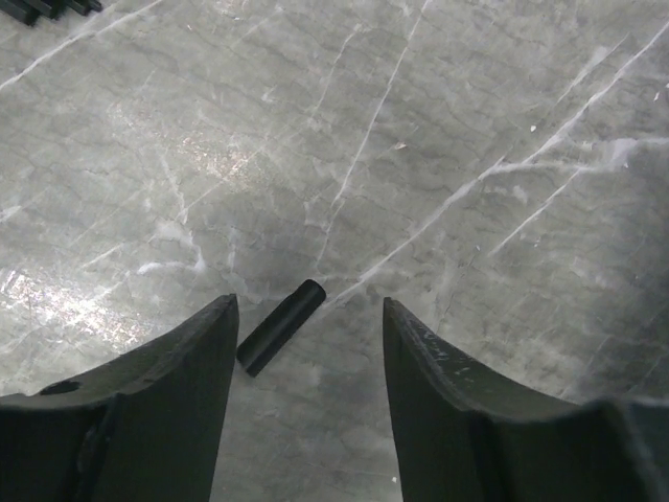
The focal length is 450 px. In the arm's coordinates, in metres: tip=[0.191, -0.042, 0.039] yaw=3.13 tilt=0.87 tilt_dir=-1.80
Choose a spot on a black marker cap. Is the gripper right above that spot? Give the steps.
Black marker cap: at (281, 326)
Going straight down, the gripper lands at: (296, 295)
Gap right in the image ≈ -0.006 m
Gap up in the image ≈ -0.012 m
Image right, in the arm's axes = (cos(yaw), sin(yaw)) = (cos(3.13), sin(3.13)) = (-1.000, 0.012)
Image up, in the arm's axes = (-sin(yaw), cos(yaw)) = (-0.012, -1.000)
Move = gap right · image right + gap up · image up = -0.006 · (-1.000, 0.012) + (-0.012) · (-0.012, -1.000) = (0.006, 0.012) m
Goal = tip + move = (0.191, -0.042) + (0.006, 0.012) = (0.197, -0.030) m
Length of the move = √(0.006² + 0.012²) = 0.013 m
Lined up (within 0.02 m)? 0.013 < 0.02, so yes
